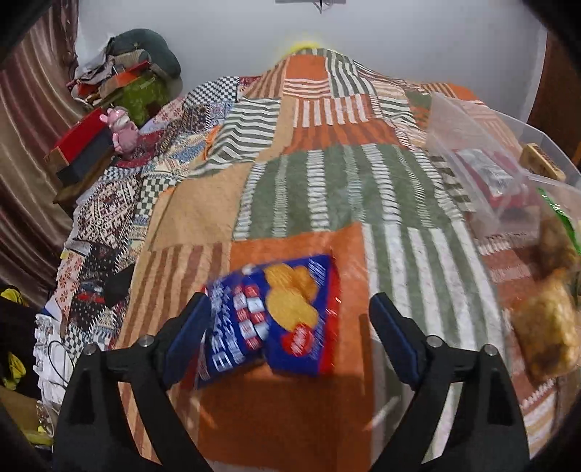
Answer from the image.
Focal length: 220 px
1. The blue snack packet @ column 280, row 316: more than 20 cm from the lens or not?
no
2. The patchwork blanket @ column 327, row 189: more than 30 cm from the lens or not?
no
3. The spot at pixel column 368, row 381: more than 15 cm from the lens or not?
no
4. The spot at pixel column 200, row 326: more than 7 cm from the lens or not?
yes
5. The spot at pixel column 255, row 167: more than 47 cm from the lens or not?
no
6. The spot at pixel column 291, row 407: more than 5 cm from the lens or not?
yes
